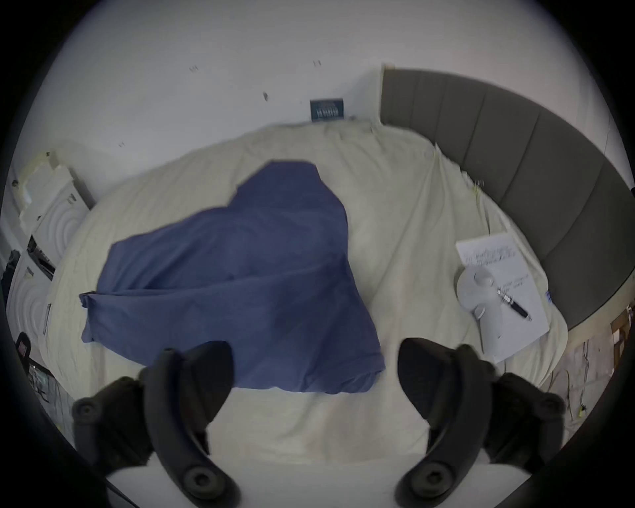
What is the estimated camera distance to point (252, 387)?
168 millimetres

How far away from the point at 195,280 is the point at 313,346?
0.210m

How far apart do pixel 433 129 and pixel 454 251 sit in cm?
46.0

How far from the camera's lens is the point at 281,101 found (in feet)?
2.434

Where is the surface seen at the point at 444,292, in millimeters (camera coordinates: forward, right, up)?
(224, 178, -54)

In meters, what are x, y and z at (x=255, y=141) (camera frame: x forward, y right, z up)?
(0.602, -0.235, 0.429)

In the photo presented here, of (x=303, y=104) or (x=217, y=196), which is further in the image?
(x=303, y=104)

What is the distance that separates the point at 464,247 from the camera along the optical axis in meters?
0.256

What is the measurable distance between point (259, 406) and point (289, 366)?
0.068 m

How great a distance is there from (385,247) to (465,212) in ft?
0.680

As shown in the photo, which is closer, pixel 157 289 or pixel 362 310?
pixel 362 310

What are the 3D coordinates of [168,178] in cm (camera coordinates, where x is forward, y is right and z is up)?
(53.2, -57.3, 29.4)

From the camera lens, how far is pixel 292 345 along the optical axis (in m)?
0.194

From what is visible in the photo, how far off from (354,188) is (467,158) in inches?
13.47

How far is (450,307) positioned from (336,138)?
0.554m

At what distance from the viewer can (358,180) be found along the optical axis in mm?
370

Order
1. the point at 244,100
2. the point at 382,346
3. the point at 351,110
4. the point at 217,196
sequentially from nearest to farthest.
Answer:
1. the point at 382,346
2. the point at 217,196
3. the point at 244,100
4. the point at 351,110

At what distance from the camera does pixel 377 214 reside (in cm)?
31.0

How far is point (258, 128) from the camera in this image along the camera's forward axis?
2.731ft

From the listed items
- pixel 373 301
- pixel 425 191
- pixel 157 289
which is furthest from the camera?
pixel 425 191

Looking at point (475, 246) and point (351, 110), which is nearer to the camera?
point (475, 246)

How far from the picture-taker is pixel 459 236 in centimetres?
26.9

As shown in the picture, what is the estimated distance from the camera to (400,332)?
20.2 centimetres
